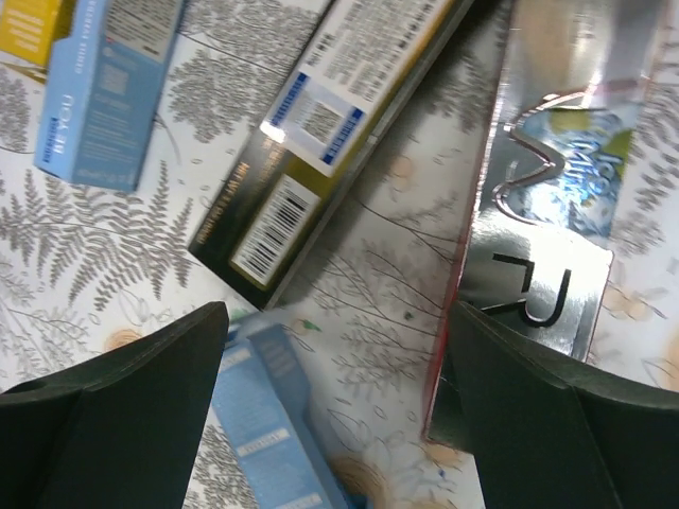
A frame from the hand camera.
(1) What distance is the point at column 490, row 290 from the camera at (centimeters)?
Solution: 14.6 cm
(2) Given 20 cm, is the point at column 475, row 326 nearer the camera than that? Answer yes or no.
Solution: Yes
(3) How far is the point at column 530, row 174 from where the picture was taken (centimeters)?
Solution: 14.1 cm
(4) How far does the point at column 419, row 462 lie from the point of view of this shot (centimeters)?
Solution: 19.7 cm
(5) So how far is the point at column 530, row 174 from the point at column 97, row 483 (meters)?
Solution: 0.145 m
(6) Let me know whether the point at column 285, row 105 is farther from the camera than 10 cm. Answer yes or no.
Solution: Yes
